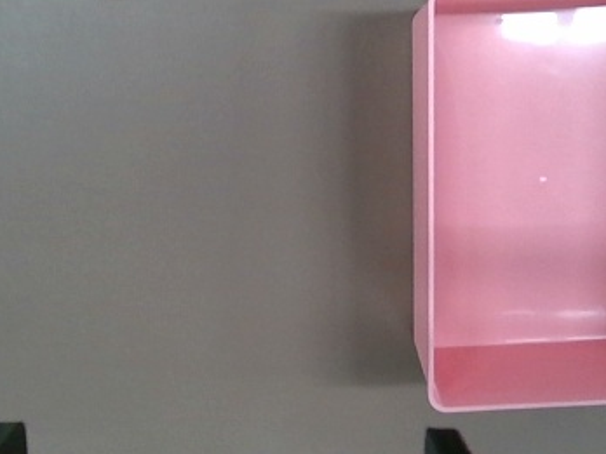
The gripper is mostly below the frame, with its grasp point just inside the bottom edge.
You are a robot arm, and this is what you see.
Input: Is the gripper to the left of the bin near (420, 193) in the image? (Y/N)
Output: Y
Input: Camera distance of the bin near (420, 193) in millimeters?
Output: 544
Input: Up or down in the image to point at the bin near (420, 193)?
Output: up
